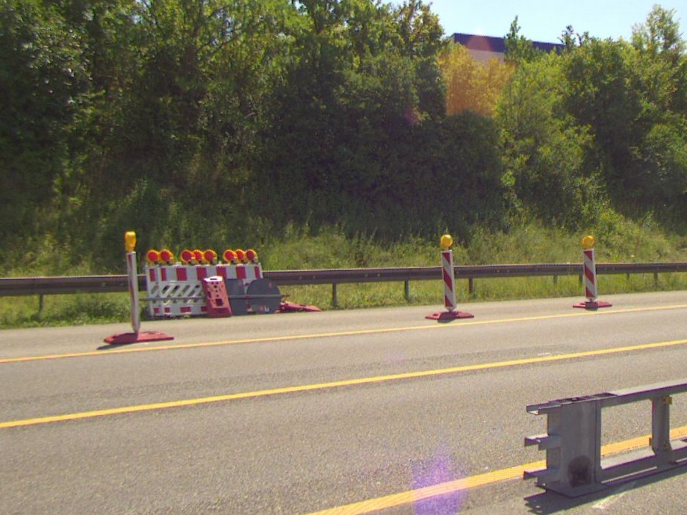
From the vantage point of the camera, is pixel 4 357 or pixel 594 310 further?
pixel 594 310

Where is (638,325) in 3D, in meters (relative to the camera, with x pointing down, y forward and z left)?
(1.10, 12.07, -4.93)

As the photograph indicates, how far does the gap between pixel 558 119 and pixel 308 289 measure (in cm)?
1802

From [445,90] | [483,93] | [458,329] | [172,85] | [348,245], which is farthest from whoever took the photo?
[483,93]

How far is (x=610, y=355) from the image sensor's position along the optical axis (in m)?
9.26

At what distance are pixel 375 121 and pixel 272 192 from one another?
4.25m

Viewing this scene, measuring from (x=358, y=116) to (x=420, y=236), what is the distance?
4.47 metres

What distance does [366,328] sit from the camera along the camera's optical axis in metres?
12.0

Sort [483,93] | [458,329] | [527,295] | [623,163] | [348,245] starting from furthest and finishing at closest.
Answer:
[623,163], [483,93], [348,245], [527,295], [458,329]

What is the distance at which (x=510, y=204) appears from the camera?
26757 mm

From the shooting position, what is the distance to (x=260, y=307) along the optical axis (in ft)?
48.8

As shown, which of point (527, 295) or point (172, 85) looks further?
point (172, 85)

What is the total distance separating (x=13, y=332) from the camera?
11.8m

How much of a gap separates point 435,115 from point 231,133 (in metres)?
7.50

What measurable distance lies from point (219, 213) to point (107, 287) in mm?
6837

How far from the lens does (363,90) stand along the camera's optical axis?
2352 cm

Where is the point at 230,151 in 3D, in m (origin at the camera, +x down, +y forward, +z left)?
(-3.18, 23.23, 3.46)

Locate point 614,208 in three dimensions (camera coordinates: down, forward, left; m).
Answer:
(-1.89, 29.03, -10.94)

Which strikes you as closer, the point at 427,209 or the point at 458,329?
the point at 458,329

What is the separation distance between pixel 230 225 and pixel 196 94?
19.2 ft

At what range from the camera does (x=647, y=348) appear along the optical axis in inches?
386

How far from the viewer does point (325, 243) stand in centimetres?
2041

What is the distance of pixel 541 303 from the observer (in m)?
16.2
